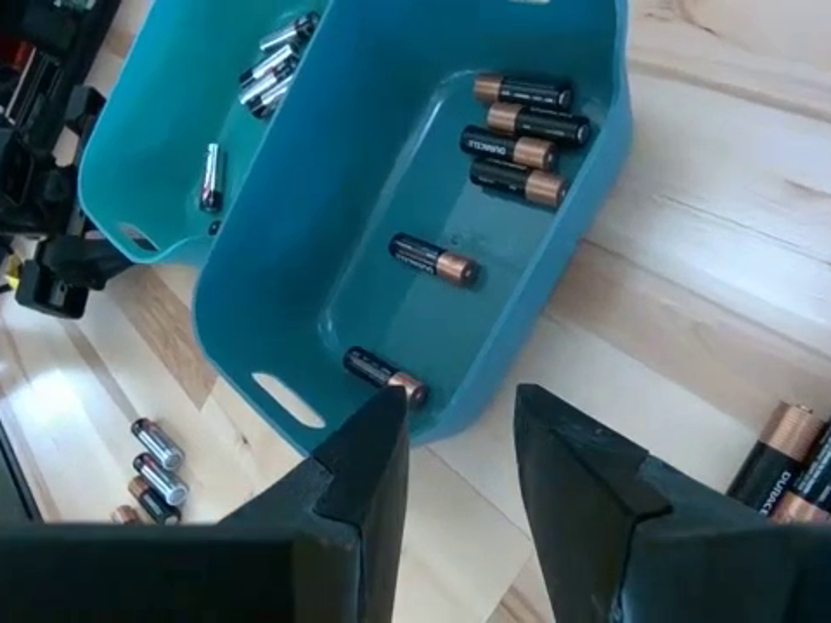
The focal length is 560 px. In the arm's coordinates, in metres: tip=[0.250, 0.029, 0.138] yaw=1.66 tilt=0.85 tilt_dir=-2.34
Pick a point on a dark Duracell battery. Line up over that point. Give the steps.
Dark Duracell battery: at (767, 475)
Where the gripper would land: (648, 438)
Error right in the image ≈ 0.039 m
Error up in the image ≈ -0.013 m
Image right, in the arm's axes = (cos(yaw), sin(yaw)) = (cos(1.66), sin(1.66)) = (-0.089, 0.996)
Image up, in the arm's axes = (-sin(yaw), cos(yaw)) = (-0.996, -0.089)
Move = error right · image right + error up · image up = 0.039 · (-0.089, 0.996) + (-0.013) · (-0.996, -0.089) = (0.009, 0.040) m
Goal = tip + move = (0.250, 0.029) + (0.009, 0.040) = (0.259, 0.069) m
Distance to move = √(0.009² + 0.040²) = 0.041 m
Lined up to begin with (within 0.02 m)? 0.041 ≥ 0.02, so no
